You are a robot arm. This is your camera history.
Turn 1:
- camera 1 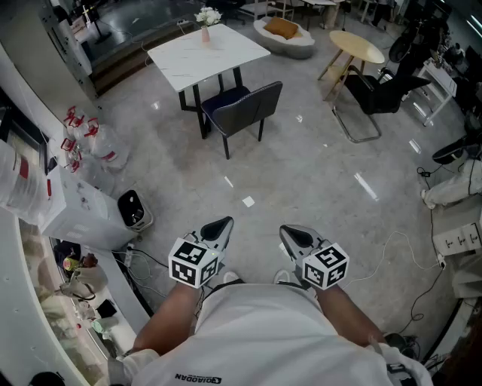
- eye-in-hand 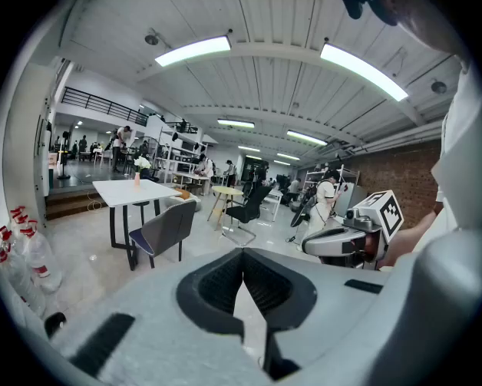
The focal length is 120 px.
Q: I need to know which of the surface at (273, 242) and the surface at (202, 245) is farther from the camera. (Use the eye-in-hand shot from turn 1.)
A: surface at (273, 242)
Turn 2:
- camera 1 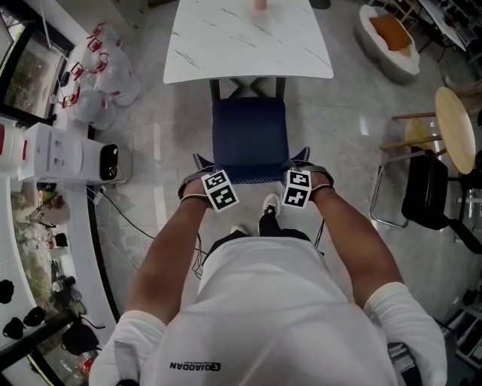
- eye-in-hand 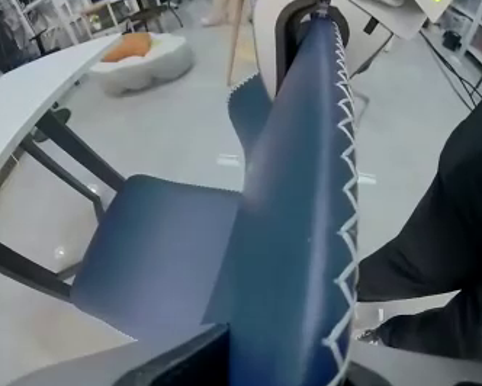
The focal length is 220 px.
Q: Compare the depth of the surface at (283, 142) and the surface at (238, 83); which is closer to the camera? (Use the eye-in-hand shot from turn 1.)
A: surface at (238, 83)
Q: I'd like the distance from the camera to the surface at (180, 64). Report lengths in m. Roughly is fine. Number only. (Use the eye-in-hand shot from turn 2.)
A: 1.6
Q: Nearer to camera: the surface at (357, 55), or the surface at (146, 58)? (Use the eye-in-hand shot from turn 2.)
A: surface at (357, 55)
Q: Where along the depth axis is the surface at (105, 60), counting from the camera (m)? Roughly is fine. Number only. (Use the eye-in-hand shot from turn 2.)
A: 1.4
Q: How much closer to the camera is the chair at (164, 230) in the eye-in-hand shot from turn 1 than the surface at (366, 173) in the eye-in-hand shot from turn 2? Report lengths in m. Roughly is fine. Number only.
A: 0.4
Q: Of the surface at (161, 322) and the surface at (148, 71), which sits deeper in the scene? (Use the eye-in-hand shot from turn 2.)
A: surface at (148, 71)
